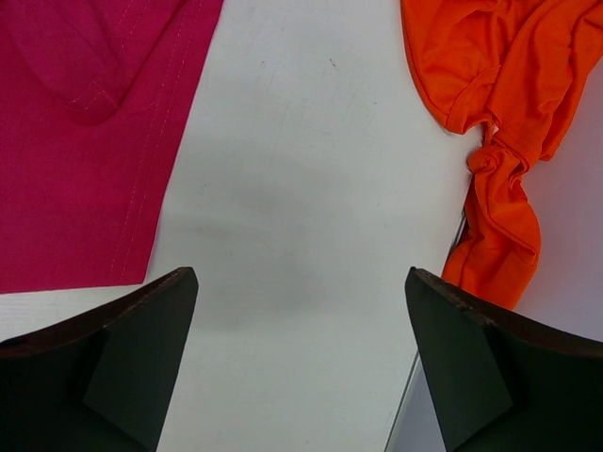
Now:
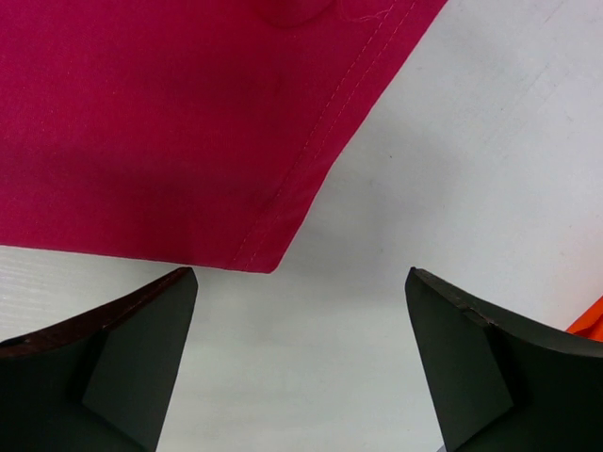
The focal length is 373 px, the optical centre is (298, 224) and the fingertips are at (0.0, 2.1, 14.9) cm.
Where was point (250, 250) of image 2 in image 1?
[120, 266]
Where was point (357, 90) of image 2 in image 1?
[158, 149]
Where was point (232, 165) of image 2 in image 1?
[86, 211]
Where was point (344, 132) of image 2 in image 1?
[160, 175]
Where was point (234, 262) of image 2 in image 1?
[110, 278]
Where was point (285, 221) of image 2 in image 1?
[138, 241]
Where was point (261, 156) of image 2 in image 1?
[105, 202]
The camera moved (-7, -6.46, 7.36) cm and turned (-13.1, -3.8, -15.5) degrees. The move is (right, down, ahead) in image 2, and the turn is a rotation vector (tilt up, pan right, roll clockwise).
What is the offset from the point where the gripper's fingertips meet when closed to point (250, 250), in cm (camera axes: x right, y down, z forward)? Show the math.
In image 1: (120, 266)
Lens distortion: small
Without the rotation = (120, 266) rotated by (13.1, 3.8, 15.5) degrees = (154, 136)
Disparity in y = 136 - 250 = -114 px
Pixels from centre = 136 - 224 = -88 px
Depth = (focal length · move down - pixels from centre · move ahead) / disparity = (373 · (-6.46) - (-88) · 7.36) / (-114) = (-2409.58 - (-647.68)) / (-114) = -1761.9 / (-114) = 15.5 cm
Right of the camera = (x - centre x) · depth / focal length = (250 - 298) · 15.5 / 373 = -2.0 cm
Down from the camera = (y - centre y) · depth / focal length = (250 - 224) · 15.5 / 373 = 1.1 cm
Offset = (right, down, depth) - fingertips = (-2.0, 1.1, 15.5) - (0.0, 2.1, 14.9) = (-2.0, -1.0, 0.6) cm
Between the fingers? maybe
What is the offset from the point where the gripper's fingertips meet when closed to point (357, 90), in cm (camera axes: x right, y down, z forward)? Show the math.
In image 1: (158, 149)
Lens distortion: small
Without the rotation = (158, 149) rotated by (13.1, 3.8, 15.5) degrees = (213, 23)
Disparity in x = 213 - 357 = -144 px
Pixels from centre = 213 - 298 = -85 px
Depth = (focal length · move right - pixels from centre · move ahead) / disparity = (373 · (-7) - (-85) · 7.36) / (-144) = (-2611 - (-625.6)) / (-144) = -1985.4 / (-144) = 13.8 cm
Right of the camera = (x - centre x) · depth / focal length = (357 - 298) · 13.8 / 373 = 2.2 cm
Down from the camera = (y - centre y) · depth / focal length = (90 - 224) · 13.8 / 373 = -5.0 cm
Offset = (right, down, depth) - fingertips = (2.2, -5.0, 13.8) - (0.0, 2.1, 14.9) = (2.2, -7.1, -1.1) cm
Between the fingers? no
